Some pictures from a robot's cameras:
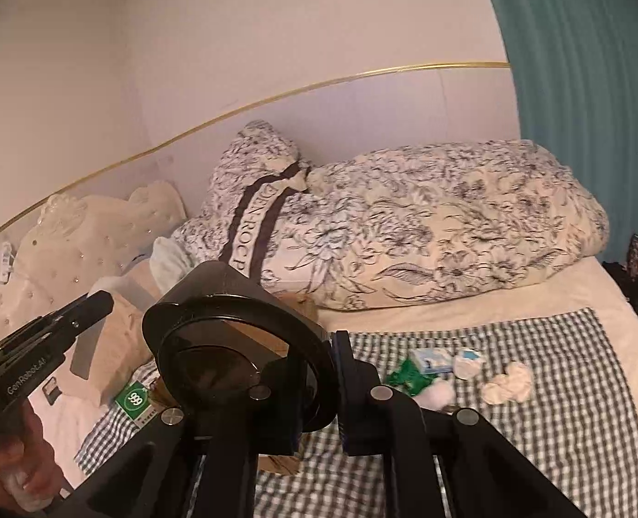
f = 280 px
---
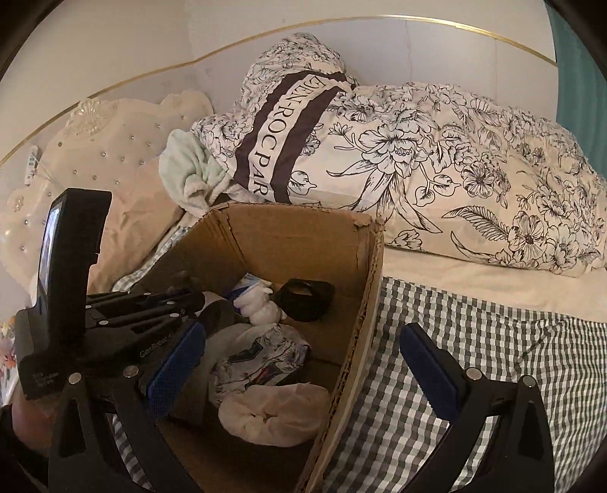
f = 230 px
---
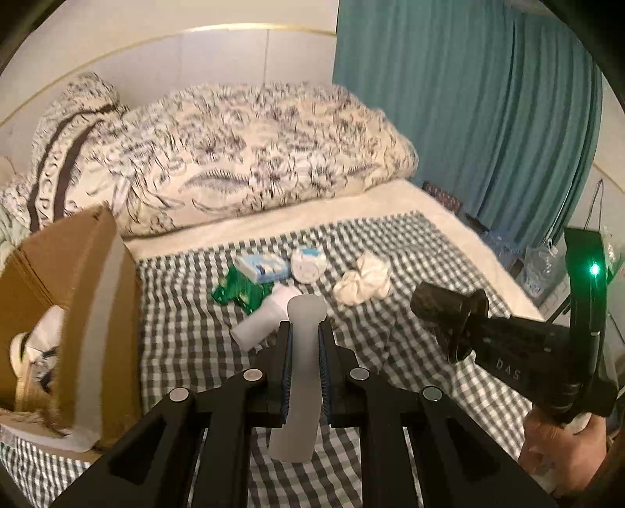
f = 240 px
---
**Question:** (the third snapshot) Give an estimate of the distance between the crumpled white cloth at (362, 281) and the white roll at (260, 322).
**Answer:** The straight-line distance between the crumpled white cloth at (362, 281) and the white roll at (260, 322) is 0.147 metres.

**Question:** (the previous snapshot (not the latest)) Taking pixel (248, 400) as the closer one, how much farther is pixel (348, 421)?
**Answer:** Pixel (348, 421) is farther from the camera than pixel (248, 400) by 0.050 metres.

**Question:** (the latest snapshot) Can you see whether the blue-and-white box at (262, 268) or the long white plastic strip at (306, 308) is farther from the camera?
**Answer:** Between the long white plastic strip at (306, 308) and the blue-and-white box at (262, 268), the one that lies farther from the camera is the blue-and-white box.

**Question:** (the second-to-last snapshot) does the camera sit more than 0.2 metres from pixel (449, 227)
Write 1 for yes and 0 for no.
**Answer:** 1

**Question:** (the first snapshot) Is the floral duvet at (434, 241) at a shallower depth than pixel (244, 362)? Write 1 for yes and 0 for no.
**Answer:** 0

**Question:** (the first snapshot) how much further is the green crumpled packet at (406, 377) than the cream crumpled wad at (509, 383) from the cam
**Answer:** The green crumpled packet at (406, 377) is farther from the camera than the cream crumpled wad at (509, 383) by 0.091 metres.

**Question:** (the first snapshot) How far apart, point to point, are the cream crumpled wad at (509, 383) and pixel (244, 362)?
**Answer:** Between the cream crumpled wad at (509, 383) and pixel (244, 362), the distance is 0.430 metres.

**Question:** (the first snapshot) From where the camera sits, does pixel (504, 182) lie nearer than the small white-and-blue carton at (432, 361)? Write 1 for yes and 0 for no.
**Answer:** 0

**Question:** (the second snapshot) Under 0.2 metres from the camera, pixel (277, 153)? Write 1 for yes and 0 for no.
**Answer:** 0

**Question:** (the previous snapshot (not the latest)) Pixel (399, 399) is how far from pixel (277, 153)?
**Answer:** Taking depth into account, pixel (277, 153) and pixel (399, 399) are 0.415 metres apart.

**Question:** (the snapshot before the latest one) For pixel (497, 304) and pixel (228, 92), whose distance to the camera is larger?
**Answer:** Between pixel (497, 304) and pixel (228, 92), the greater distance from the camera belongs to pixel (228, 92).

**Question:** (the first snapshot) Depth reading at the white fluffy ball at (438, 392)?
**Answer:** Looking through the camera, the white fluffy ball at (438, 392) is about 0.374 metres away.

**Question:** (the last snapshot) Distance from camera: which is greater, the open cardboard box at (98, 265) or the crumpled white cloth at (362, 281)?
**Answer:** Comparing the open cardboard box at (98, 265) with the crumpled white cloth at (362, 281), the object at greater depth is the crumpled white cloth.

